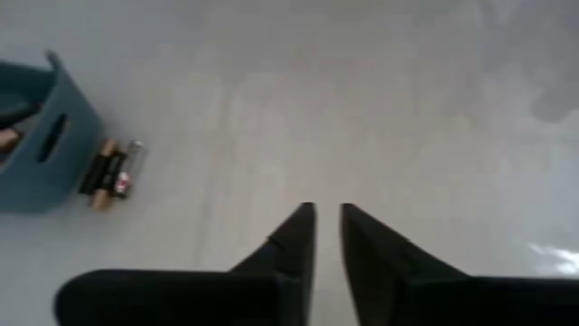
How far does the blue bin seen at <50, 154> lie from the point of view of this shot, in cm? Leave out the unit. 17.3
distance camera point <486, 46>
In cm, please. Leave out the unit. 26.8
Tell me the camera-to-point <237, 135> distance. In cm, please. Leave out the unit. 22.2
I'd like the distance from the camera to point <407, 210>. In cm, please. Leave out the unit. 20.5
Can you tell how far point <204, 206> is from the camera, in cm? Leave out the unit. 20.0
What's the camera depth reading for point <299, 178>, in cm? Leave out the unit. 21.1
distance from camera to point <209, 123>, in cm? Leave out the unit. 22.5
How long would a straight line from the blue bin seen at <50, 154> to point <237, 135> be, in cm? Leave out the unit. 11.5
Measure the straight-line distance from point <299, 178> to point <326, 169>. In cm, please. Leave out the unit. 2.1
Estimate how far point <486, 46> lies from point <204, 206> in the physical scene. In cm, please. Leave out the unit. 28.4
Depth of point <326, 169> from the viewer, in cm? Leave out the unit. 21.4
